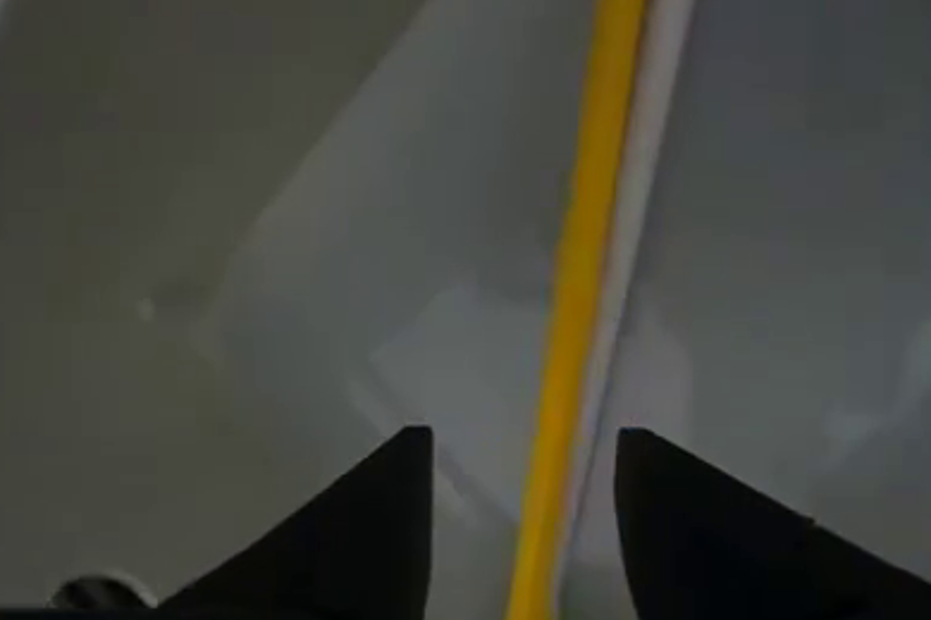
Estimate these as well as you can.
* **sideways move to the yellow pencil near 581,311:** Right: 0.4 inches.
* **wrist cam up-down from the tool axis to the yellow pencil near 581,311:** Up: 0.4 inches.
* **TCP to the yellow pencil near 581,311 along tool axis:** 1.7 inches.
